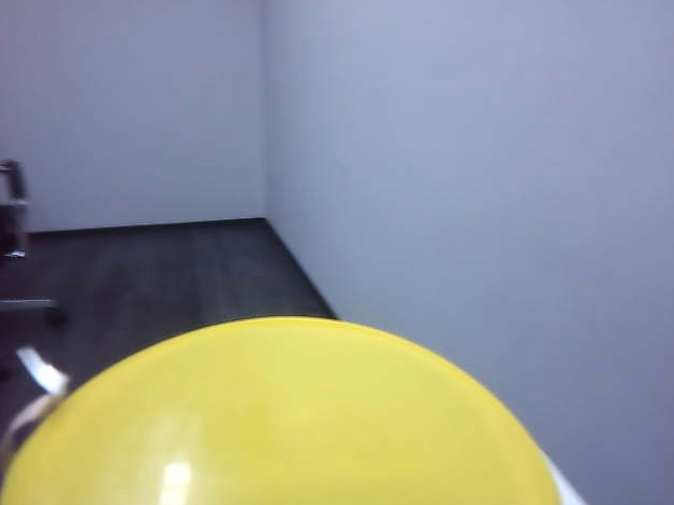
From where the camera is, is the spot at pixel (15, 163) the more distant one compared to the spot at pixel (160, 203)? No.
depth from camera for the spot at pixel (196, 221) Close to 316 cm.
Distance of the spot at pixel (104, 157) from the lens? Roughly 283 cm from the viewpoint.
